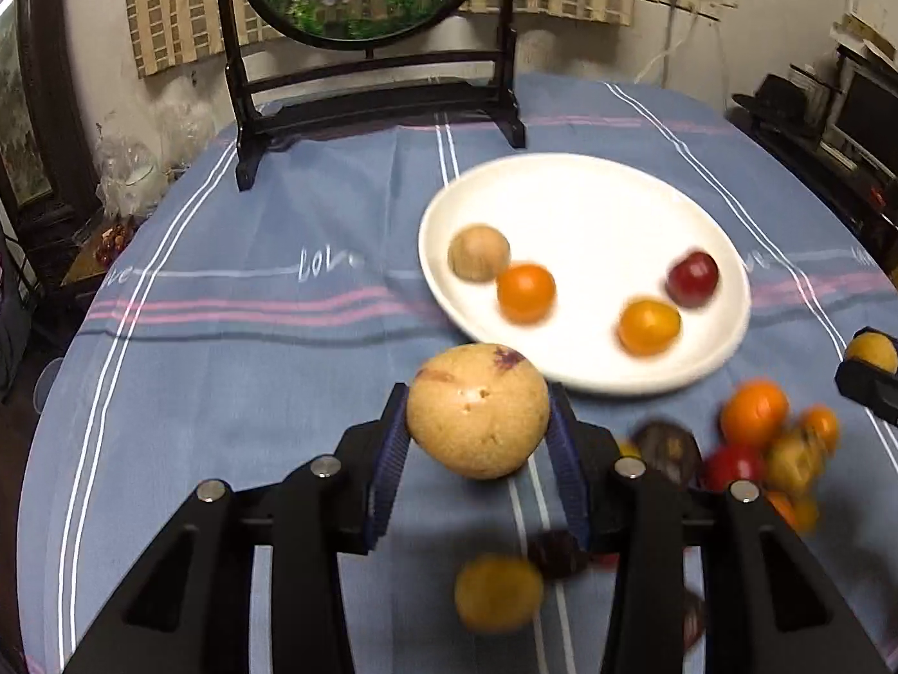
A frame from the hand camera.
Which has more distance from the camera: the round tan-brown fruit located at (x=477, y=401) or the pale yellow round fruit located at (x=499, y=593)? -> The pale yellow round fruit is the farther one.
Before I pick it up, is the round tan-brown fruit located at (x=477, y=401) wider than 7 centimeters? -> No.
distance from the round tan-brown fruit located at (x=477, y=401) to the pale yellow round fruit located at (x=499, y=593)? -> Close to 9.9 centimeters.
